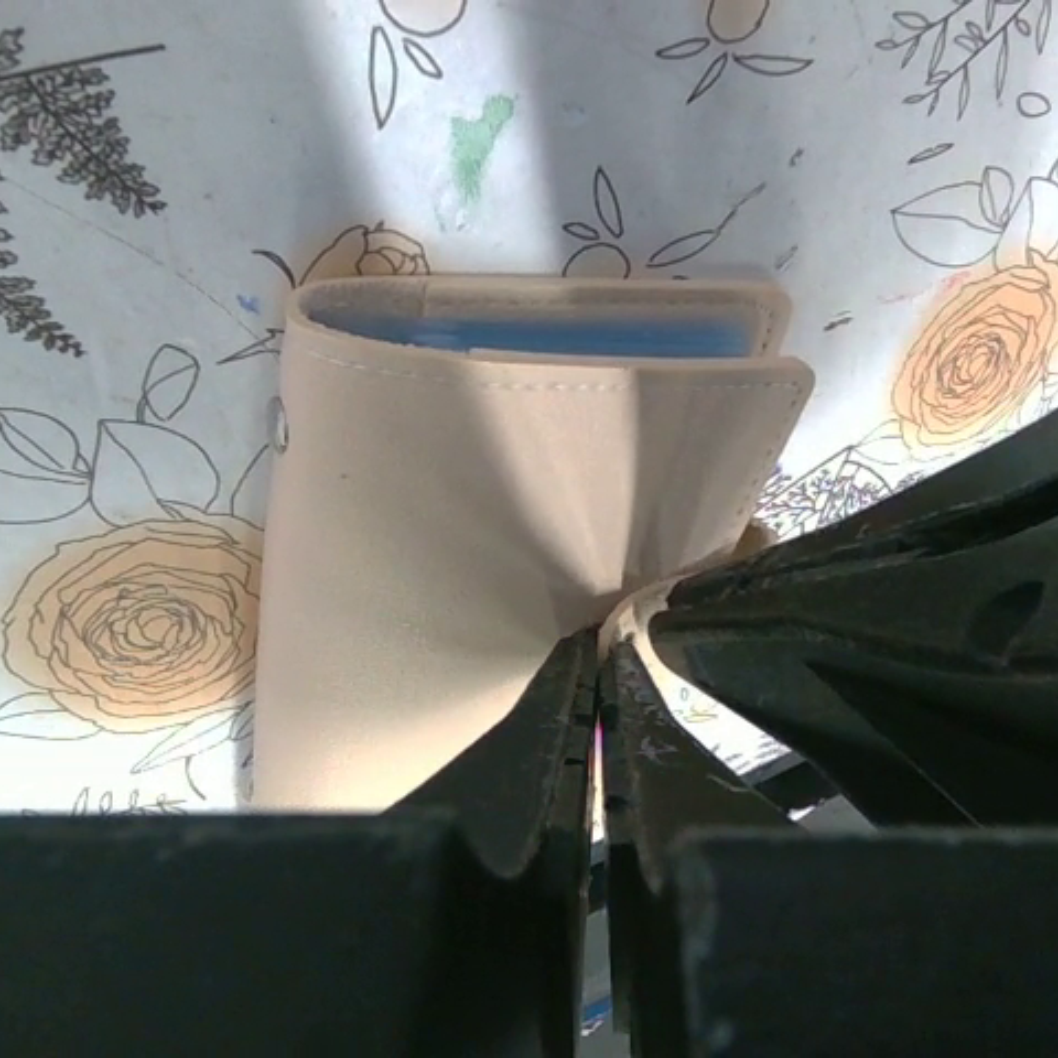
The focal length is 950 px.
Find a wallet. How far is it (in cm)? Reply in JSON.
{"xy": [543, 424], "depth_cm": 12.3}
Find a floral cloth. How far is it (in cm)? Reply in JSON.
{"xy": [16, 197], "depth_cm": 9.5}
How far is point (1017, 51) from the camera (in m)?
0.136
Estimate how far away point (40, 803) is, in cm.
14.6
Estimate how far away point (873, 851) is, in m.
0.033
